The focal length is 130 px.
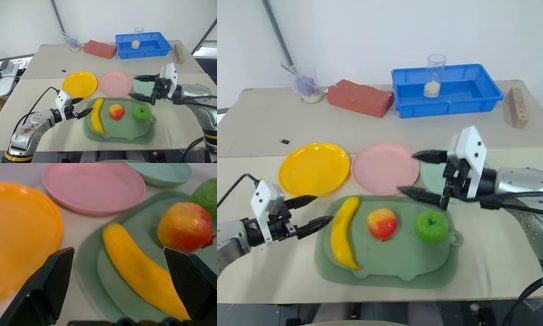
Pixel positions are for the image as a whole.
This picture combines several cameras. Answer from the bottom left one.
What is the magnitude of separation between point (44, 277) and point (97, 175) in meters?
0.289

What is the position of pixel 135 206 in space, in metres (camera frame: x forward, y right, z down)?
(0.246, 0.050, -0.070)

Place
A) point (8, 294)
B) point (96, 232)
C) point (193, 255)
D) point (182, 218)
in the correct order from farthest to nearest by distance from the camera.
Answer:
point (96, 232), point (182, 218), point (8, 294), point (193, 255)

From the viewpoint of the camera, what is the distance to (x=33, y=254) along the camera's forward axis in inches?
6.50

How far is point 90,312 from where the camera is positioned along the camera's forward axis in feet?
0.450

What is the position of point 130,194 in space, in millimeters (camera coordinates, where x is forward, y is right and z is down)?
(265, 44, -99)

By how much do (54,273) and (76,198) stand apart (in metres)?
0.197

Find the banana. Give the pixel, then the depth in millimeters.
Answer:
[142, 268], 142 millimeters

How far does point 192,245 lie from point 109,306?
4.93 inches

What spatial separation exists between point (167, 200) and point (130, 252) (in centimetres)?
18.0

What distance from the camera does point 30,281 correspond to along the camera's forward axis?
0.208ft

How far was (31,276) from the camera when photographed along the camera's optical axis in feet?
0.216

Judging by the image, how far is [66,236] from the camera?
0.192 metres

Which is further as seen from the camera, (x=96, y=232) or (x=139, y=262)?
(x=96, y=232)

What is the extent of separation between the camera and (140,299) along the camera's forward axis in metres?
0.151

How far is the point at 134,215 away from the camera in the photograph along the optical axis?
0.759ft

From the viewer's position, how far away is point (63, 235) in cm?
19.3

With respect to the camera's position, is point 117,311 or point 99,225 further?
point 99,225
